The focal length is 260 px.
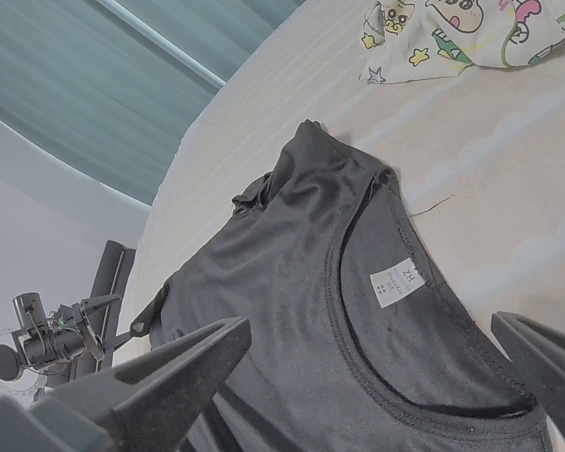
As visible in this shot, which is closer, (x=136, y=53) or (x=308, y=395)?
(x=308, y=395)

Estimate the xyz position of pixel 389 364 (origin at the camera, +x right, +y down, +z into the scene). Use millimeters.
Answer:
(57, 83, 138)

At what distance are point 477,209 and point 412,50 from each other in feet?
0.550

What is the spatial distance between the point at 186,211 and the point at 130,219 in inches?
85.22

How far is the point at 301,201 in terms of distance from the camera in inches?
10.09

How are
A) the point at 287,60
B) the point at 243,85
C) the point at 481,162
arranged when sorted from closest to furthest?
the point at 481,162 < the point at 287,60 < the point at 243,85

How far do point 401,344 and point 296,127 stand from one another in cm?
30.5

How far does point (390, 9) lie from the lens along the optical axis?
192 mm

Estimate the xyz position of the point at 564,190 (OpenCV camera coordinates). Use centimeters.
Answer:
(14.1, -1.4, 8.4)

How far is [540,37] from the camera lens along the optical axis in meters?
0.085

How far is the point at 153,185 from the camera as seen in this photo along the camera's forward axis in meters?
2.408

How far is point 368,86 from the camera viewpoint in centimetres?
25.4

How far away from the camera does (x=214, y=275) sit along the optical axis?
13.98 inches

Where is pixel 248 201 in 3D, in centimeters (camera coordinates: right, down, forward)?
(-4.2, -3.0, 33.9)

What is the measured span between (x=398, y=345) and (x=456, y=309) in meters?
0.041

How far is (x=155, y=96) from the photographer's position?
1636mm

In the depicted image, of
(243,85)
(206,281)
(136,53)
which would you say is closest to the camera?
(206,281)

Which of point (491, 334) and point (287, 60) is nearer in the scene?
point (491, 334)

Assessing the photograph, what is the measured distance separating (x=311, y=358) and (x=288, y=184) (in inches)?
6.52

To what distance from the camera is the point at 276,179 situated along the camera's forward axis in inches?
11.51

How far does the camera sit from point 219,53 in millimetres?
1381

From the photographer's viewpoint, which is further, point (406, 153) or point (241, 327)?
point (406, 153)

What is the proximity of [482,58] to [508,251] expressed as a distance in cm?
14.6
